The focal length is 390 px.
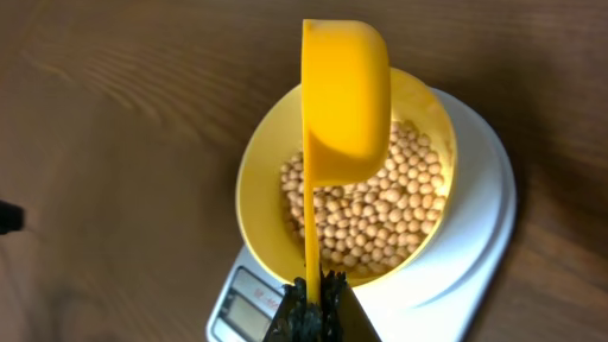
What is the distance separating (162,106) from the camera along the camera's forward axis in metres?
0.424

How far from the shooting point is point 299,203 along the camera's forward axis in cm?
22.9

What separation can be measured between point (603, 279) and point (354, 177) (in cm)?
15.9

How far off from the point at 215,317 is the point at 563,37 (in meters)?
0.298

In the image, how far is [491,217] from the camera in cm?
19.1

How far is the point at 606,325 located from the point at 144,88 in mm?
463

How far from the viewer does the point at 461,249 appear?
0.192 meters

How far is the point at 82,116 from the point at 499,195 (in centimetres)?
50.1

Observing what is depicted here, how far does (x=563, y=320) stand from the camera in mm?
192

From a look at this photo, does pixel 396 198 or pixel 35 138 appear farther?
pixel 35 138

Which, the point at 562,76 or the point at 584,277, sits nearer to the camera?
the point at 584,277

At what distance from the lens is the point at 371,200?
0.213 meters

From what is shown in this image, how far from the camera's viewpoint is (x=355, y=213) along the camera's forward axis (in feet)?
0.701

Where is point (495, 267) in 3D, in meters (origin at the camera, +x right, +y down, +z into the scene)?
(0.109, 0.055, 0.215)

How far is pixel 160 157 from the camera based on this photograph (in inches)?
15.56

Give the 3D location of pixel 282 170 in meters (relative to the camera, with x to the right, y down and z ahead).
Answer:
(-0.013, 0.000, 0.236)

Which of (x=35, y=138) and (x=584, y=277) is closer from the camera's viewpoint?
(x=584, y=277)

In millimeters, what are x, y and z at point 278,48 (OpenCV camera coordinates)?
(-24, -116, 366)

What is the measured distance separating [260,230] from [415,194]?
0.282ft

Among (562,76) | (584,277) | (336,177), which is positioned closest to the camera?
(336,177)

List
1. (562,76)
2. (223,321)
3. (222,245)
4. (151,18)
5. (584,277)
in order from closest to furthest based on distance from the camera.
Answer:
(584,277), (562,76), (223,321), (222,245), (151,18)

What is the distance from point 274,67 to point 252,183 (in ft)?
0.558

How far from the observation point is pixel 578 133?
0.715 ft
